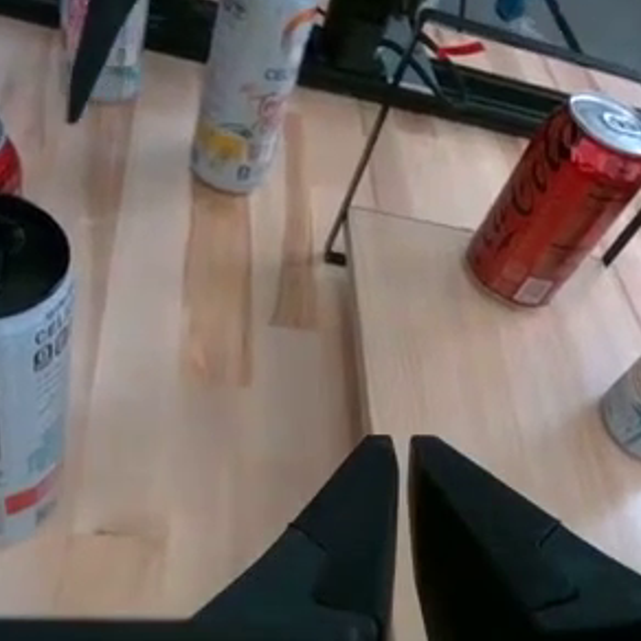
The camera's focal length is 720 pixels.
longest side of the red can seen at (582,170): 0.126 m.
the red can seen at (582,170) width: 0.060 m.
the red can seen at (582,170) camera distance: 0.373 m.
